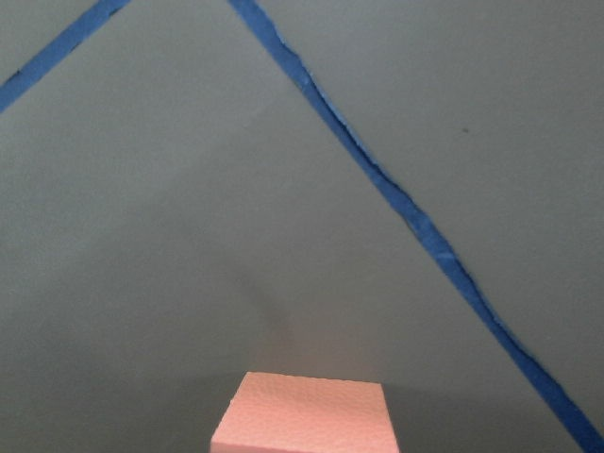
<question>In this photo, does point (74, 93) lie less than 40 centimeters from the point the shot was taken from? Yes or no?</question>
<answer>yes</answer>
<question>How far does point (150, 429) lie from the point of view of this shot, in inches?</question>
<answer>7.8</answer>
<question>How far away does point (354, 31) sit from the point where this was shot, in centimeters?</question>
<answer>18.7</answer>
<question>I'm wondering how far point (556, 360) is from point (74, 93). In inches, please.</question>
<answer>9.4</answer>
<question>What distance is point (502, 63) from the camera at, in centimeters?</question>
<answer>18.4</answer>
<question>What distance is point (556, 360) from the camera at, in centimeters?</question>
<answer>18.5</answer>
